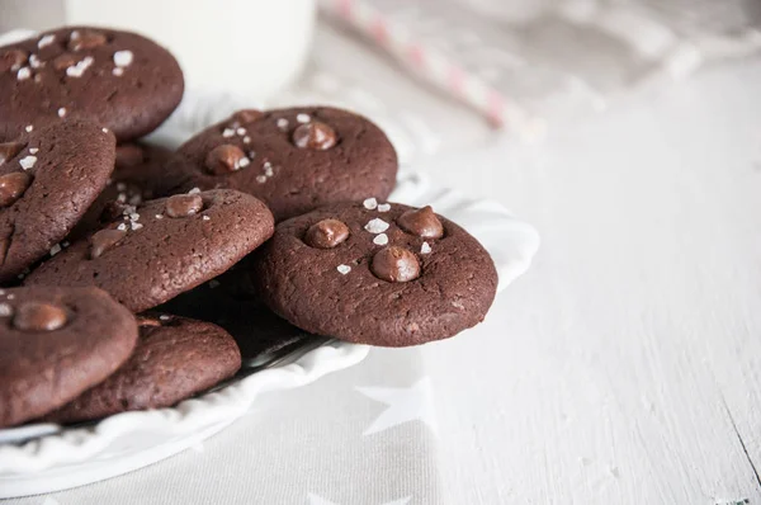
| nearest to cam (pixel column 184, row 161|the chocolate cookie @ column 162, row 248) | the chocolate cookie @ column 162, row 248 |
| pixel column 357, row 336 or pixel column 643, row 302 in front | pixel column 357, row 336 |
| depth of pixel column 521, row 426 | 41.0 cm |
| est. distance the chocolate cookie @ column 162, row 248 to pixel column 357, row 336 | 5.5 cm |
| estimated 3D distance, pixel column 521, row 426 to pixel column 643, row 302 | 8.7 cm |
